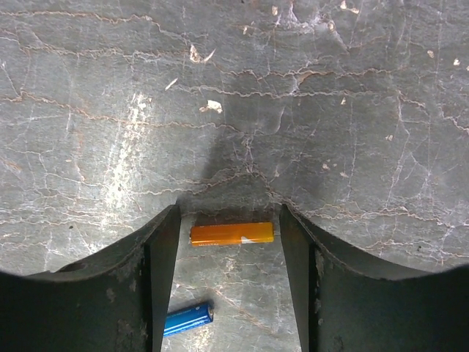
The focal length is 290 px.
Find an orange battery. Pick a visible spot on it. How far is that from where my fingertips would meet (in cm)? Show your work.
Where the fingertips would meet: at (228, 211), depth ≈ 14.9 cm
Orange battery: at (254, 232), depth ≈ 14.6 cm
Forward = object depth − fingertip depth = 14.6 − 14.9 = -0.3 cm
Right of the fingertips ≈ 1.3 cm
Down from the fingertips ≈ 1.0 cm
Distance = √(forward² + right² + down²) = √((-0.3)² + 1.3² + 1.0²) = 1.7 cm
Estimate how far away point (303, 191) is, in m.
0.150
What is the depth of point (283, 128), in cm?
14.3
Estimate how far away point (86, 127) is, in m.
0.143
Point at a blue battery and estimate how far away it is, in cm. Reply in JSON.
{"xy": [189, 318], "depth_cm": 15.9}
